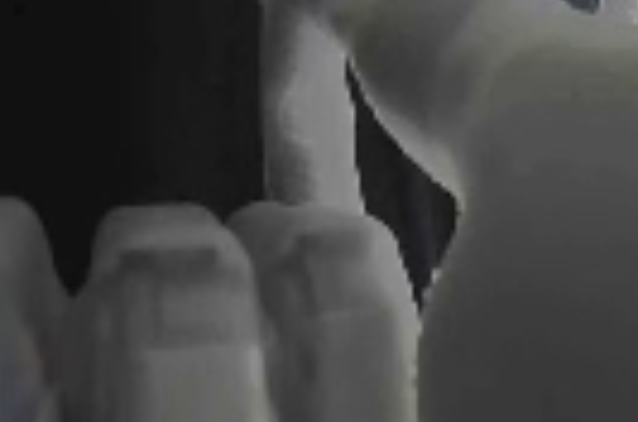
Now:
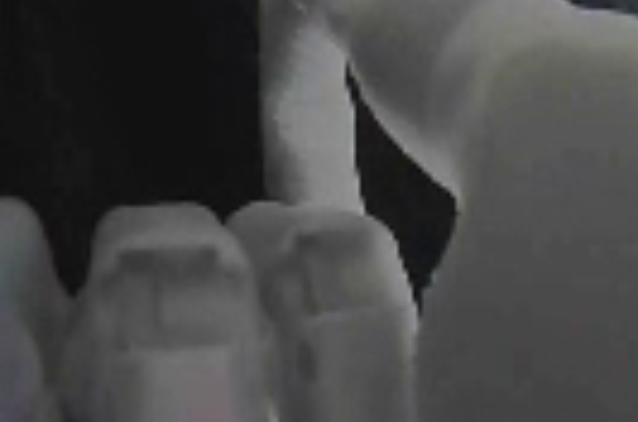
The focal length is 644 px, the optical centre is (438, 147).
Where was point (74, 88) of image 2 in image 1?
out of view
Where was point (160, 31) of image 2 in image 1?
out of view
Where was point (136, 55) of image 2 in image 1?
out of view
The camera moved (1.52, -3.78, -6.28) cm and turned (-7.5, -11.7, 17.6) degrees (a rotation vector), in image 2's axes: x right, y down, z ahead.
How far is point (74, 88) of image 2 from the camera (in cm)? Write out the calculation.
In image 1: out of view, so can't triangulate
Estimated depth ≈ 49.1 cm
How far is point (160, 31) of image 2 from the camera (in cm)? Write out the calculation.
In image 1: out of view, so can't triangulate
Estimated depth ≈ 56.8 cm
